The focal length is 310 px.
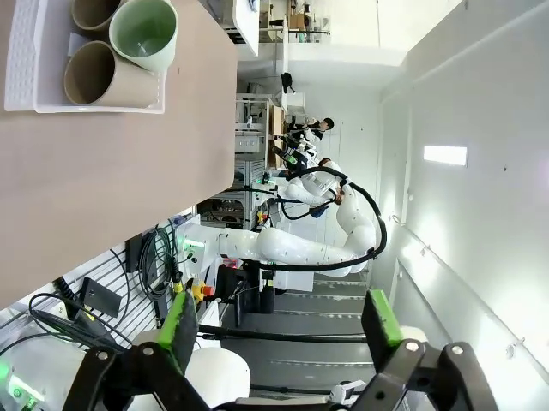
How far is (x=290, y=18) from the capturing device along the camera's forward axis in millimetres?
4251

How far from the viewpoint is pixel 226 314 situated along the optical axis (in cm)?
347.8

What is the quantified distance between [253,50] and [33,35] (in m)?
1.573

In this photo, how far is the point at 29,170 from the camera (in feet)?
0.947

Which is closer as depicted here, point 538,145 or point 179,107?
point 179,107

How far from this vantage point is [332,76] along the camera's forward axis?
481.5cm

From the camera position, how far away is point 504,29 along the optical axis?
5.745ft

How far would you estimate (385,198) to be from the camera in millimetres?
4894

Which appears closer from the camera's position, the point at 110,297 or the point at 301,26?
the point at 110,297

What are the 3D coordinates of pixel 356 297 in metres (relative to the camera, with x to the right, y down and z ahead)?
(1.328, 1.420, 4.767)

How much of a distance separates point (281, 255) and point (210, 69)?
661 mm

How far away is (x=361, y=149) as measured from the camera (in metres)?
5.350

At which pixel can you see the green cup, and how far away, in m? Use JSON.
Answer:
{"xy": [143, 32], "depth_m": 0.360}

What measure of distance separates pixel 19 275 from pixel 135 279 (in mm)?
543

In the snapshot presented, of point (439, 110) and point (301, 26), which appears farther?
point (301, 26)

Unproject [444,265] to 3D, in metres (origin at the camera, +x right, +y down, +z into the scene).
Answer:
(1.720, 0.558, 2.776)

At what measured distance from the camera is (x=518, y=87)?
1.720 m

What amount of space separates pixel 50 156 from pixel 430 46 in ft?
13.988

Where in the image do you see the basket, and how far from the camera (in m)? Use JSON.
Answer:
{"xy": [26, 60], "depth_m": 0.248}
